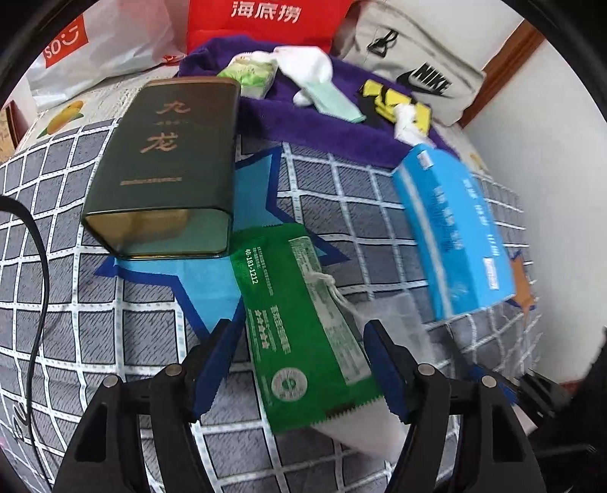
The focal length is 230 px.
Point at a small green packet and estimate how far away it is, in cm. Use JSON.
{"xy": [313, 372], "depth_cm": 10.1}
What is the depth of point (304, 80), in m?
0.17
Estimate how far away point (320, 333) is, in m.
0.11
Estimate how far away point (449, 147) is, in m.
0.23
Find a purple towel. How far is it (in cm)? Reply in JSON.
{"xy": [270, 118], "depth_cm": 16.7}
